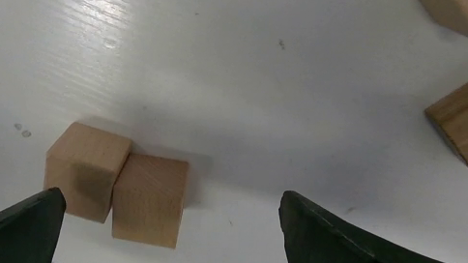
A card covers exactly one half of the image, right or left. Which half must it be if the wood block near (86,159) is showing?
right

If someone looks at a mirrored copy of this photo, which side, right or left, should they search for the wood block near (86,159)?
right

